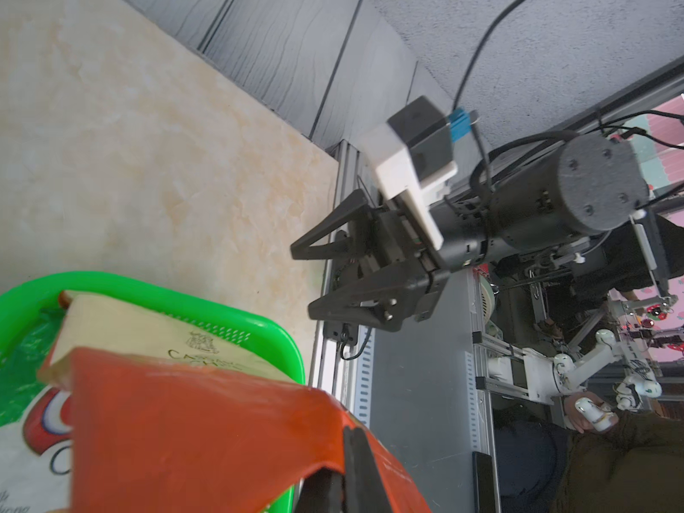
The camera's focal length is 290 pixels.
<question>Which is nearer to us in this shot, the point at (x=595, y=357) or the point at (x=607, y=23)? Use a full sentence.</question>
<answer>Of the point at (x=595, y=357) and the point at (x=607, y=23), the shallower in depth is the point at (x=607, y=23).</answer>
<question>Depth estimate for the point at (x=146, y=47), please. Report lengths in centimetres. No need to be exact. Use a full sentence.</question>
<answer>The picture puts the point at (x=146, y=47) at a depth of 41 cm.</answer>
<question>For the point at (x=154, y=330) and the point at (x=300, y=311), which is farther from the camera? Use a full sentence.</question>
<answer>Looking at the point at (x=154, y=330) and the point at (x=300, y=311), the one further back is the point at (x=300, y=311).</answer>
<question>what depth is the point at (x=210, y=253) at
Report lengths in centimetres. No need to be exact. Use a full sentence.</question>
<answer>The picture puts the point at (x=210, y=253) at a depth of 39 cm.</answer>
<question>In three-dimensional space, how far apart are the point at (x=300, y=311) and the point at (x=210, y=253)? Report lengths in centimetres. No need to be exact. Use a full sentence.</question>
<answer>The distance separating the point at (x=300, y=311) and the point at (x=210, y=253) is roughly 16 cm.</answer>
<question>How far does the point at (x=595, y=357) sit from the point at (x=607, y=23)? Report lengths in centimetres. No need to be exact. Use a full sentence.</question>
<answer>The 3D distance between the point at (x=607, y=23) and the point at (x=595, y=357) comes to 74 cm.</answer>
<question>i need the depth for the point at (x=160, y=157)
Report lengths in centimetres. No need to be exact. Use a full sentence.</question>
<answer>From where the picture was taken, the point at (x=160, y=157) is about 38 cm away.</answer>
